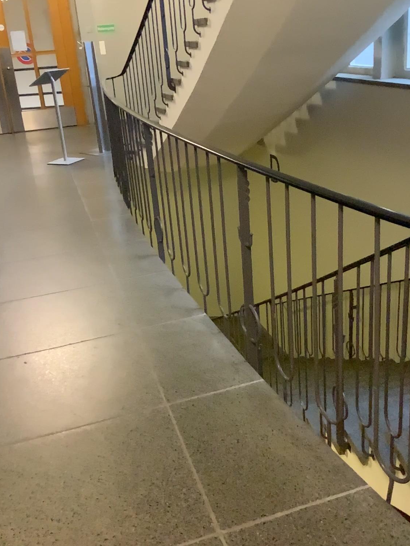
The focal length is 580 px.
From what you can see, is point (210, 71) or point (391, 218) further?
point (210, 71)

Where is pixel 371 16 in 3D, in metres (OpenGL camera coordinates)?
(1.21, 1.86, -4.11)

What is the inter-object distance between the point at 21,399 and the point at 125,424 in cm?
50

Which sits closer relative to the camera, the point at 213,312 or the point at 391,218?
the point at 391,218

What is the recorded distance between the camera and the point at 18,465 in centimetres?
209

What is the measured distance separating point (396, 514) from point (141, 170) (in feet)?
9.03

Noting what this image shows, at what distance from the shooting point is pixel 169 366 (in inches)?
103

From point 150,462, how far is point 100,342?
93cm

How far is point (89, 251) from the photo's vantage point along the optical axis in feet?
13.3

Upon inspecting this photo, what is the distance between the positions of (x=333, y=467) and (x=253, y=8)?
3.13 metres

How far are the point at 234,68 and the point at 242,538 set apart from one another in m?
3.84

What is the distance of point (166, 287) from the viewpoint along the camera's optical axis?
11.1 ft

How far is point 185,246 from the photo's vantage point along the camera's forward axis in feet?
10.6

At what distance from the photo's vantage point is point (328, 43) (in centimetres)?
446

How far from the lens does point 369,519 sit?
1745mm

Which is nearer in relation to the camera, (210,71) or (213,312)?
(213,312)

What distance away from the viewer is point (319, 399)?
3518 mm

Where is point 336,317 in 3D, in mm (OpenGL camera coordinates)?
(498, -169, -2217)

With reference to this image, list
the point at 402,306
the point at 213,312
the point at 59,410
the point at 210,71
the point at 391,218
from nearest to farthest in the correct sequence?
the point at 391,218
the point at 402,306
the point at 59,410
the point at 213,312
the point at 210,71

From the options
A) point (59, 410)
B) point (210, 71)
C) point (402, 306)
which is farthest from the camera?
point (210, 71)

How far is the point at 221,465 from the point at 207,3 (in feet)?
11.3

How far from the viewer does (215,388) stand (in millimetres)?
2437

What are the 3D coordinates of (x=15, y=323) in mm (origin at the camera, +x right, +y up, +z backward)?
(-1007, -265, -3131)
